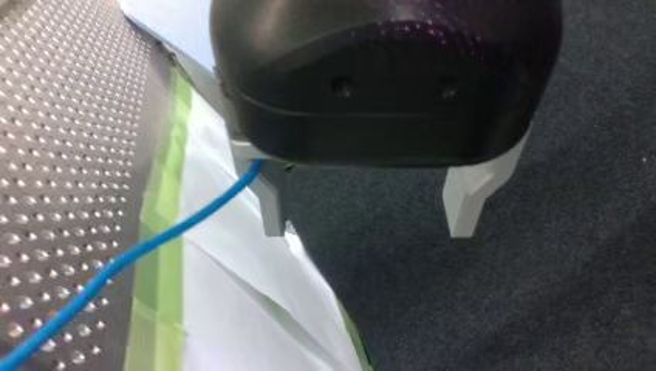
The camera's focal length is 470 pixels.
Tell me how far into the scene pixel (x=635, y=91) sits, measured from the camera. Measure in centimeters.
approximately 70.7 cm
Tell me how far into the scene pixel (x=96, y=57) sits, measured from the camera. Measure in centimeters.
approximately 54.2 cm
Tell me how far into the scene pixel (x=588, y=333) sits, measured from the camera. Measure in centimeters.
approximately 50.2 cm
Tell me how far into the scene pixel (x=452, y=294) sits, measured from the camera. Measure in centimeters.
approximately 71.9 cm
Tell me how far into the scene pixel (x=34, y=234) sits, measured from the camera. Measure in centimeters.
approximately 30.7 cm
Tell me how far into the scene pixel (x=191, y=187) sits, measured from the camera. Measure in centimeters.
approximately 56.0 cm
